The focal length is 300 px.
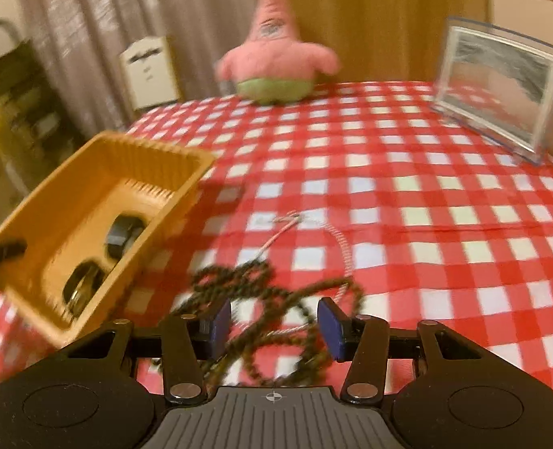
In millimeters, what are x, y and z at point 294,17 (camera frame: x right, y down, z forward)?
(39, -436, 527)

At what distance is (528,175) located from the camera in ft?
0.967

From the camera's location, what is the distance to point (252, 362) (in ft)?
0.685

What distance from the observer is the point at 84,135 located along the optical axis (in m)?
1.940

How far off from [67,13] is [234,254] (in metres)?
2.075

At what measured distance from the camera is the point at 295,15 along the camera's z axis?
524 millimetres

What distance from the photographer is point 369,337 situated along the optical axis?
0.260 ft

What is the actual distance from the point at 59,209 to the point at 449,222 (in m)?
0.485

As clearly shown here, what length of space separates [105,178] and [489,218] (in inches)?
19.81

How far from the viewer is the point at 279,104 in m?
0.581

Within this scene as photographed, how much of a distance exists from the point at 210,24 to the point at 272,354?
1579mm

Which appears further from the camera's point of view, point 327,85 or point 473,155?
point 327,85

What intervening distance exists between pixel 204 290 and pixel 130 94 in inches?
67.43

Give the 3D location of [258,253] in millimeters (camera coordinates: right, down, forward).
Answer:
(-17, 28, 293)

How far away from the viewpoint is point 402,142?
39.7 centimetres

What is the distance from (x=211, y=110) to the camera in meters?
0.628

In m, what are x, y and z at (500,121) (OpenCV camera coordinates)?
(0.322, -0.151, 0.329)

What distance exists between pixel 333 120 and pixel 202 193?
250mm

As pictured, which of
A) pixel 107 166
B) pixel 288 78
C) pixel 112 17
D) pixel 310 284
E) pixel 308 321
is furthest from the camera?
pixel 112 17

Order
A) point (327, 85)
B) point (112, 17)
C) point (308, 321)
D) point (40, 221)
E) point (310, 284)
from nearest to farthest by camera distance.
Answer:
point (308, 321)
point (310, 284)
point (40, 221)
point (327, 85)
point (112, 17)

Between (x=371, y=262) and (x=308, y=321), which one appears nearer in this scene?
(x=308, y=321)

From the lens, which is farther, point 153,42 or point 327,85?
point 153,42

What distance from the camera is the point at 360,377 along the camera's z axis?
0.199 ft
